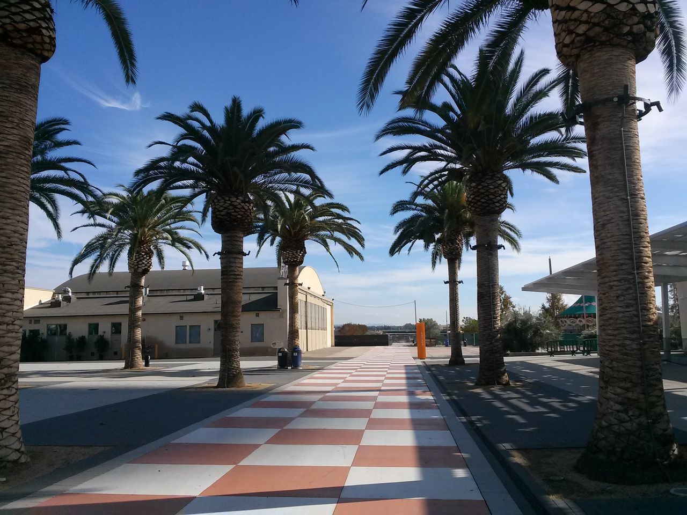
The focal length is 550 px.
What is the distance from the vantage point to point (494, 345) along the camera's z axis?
15.2 meters

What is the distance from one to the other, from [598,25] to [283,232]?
2120cm

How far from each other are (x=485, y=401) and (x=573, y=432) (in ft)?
12.8

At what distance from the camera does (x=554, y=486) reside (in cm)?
585

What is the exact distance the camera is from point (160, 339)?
39438 millimetres

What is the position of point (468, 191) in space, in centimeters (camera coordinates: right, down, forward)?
(355, -188, 1555)

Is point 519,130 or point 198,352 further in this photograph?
point 198,352

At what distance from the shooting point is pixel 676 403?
446 inches

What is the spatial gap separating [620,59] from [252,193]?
493 inches

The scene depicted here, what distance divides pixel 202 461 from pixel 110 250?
24.1 meters

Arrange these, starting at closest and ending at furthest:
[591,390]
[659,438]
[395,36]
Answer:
1. [659,438]
2. [395,36]
3. [591,390]

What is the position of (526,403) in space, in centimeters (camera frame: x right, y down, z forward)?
(401, 321, 1202)

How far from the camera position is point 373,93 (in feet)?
33.0

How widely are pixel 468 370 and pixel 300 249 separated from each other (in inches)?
407

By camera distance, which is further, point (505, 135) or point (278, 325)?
point (278, 325)

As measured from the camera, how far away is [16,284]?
284 inches

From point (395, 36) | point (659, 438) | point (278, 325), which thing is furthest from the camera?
point (278, 325)

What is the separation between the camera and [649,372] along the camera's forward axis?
20.2ft

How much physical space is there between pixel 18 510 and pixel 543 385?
1337 cm

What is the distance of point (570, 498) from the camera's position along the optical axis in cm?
549

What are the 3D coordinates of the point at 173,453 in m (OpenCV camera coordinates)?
(-2.44, 2.80, 7.84)

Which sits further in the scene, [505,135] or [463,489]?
[505,135]

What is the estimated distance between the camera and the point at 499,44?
32.6ft
